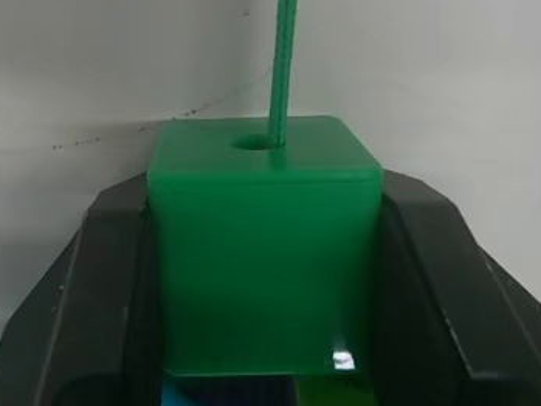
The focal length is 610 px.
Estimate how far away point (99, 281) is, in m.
0.064
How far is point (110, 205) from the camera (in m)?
0.077
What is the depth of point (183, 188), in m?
0.074
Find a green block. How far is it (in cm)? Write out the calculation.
Location: (264, 227)
Edge pixels: (158, 245), (371, 245)
Size in the image = 371 - 158 = 213 px
True size ~ 2.6 cm
Distance from the camera = focal length * true size / size in the image = 610 * 2.6 / 213 = 7.4 cm
